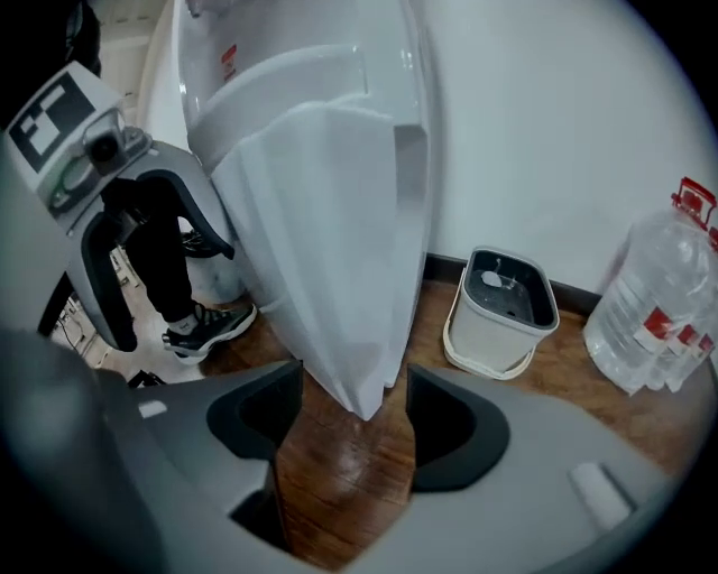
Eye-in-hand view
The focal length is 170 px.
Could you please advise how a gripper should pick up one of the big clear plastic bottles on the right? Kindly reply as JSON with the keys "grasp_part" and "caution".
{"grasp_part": "the red handle at the top", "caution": "lift slowly and keep it upright, as it may be heavy and its thin plastic sides can flex"}

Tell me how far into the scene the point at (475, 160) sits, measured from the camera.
About 310 mm.

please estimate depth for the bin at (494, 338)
Looks like 215 mm.

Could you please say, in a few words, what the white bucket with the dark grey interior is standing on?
On the brown wood-look floor

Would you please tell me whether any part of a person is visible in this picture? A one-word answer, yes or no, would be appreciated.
Yes

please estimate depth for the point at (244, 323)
Maybe 408 mm.

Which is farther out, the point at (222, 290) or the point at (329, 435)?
The farther one is the point at (222, 290).

